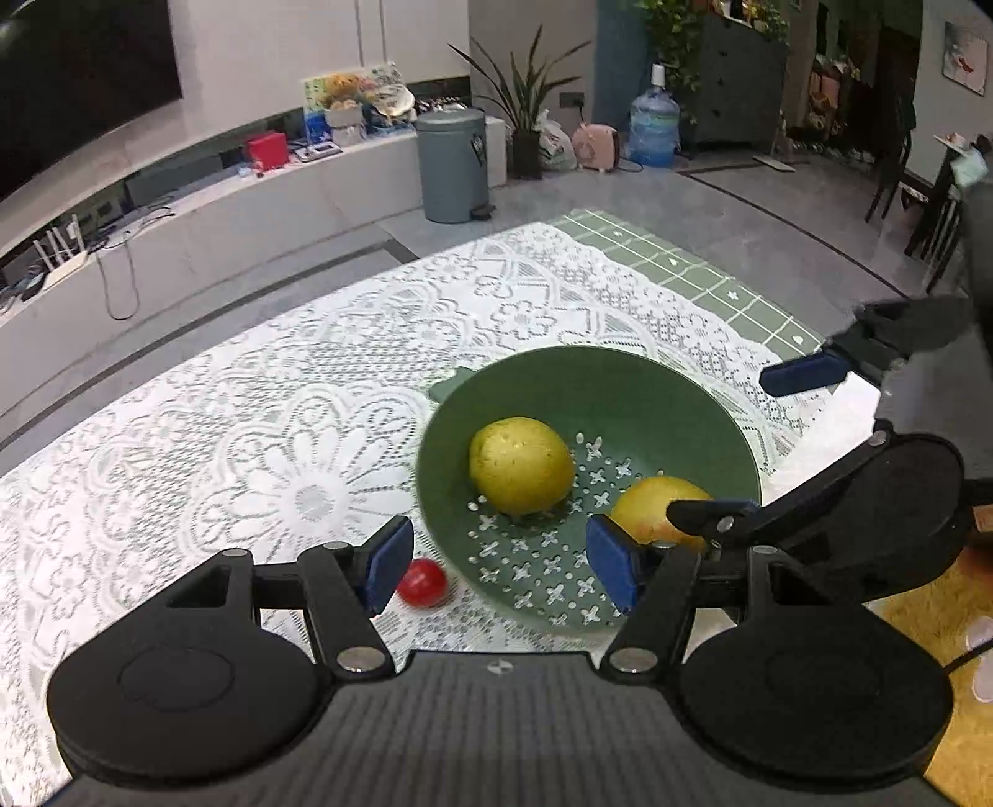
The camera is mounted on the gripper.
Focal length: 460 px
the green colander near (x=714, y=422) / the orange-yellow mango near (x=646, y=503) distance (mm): 75
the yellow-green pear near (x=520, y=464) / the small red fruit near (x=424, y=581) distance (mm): 92
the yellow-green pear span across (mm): 61
